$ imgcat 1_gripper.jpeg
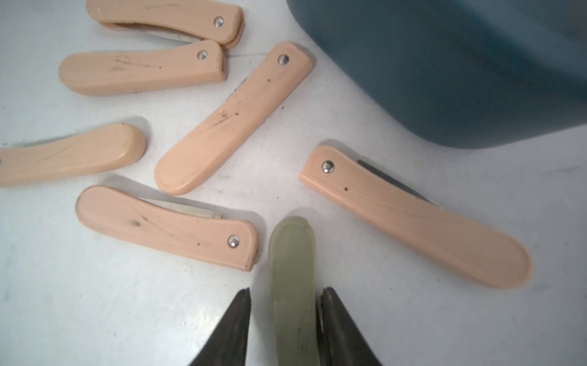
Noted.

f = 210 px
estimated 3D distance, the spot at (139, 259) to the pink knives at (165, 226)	27 mm.
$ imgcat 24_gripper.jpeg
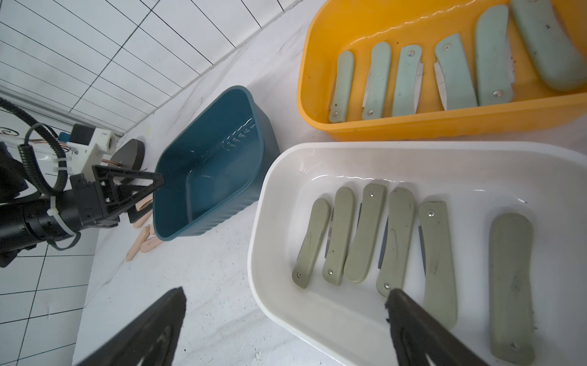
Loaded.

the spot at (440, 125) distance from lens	168 mm.
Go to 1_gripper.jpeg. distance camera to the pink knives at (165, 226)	101 mm.
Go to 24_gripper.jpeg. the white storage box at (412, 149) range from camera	163 mm.
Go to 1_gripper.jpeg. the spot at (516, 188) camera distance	94 mm.
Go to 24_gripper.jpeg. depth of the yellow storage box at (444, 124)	163 mm.
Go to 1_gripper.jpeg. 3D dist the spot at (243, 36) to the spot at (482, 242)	152 mm.
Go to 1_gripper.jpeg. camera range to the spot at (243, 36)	120 mm.
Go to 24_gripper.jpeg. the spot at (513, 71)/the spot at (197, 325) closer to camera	The spot at (513, 71).
